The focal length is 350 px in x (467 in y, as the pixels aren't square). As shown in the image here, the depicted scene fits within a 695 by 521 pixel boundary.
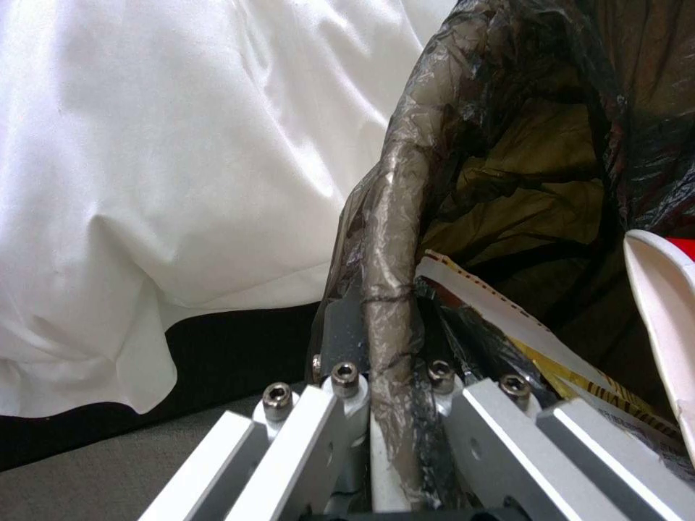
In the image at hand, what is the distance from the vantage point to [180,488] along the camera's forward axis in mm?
72

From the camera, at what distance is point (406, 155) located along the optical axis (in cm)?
11.9

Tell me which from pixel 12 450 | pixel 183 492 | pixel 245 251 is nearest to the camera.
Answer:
pixel 183 492

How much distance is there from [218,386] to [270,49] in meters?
0.270

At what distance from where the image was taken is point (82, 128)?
177 mm

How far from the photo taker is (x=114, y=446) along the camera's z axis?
413mm

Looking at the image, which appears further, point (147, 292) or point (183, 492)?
point (147, 292)

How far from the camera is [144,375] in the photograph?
0.775 feet

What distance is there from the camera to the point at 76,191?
0.179 metres

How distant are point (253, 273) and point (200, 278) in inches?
1.37

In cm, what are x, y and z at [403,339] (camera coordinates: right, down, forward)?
(1.6, 1.8, 10.4)

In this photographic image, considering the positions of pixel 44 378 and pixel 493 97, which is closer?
pixel 493 97

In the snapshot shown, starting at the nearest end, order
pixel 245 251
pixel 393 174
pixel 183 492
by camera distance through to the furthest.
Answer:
pixel 183 492 → pixel 393 174 → pixel 245 251

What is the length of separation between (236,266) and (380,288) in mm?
153

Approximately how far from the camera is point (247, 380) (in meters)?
0.385

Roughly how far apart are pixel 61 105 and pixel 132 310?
0.302 ft

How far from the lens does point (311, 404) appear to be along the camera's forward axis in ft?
0.289

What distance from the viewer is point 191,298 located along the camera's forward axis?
0.782 ft

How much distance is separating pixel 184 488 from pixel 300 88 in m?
0.209

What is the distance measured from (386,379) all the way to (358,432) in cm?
1.4

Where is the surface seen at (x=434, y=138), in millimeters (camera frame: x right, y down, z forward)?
(30, -31, 122)

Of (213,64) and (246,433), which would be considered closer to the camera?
(246,433)

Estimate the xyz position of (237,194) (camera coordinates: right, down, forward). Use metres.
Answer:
(-0.068, -0.030, 0.217)
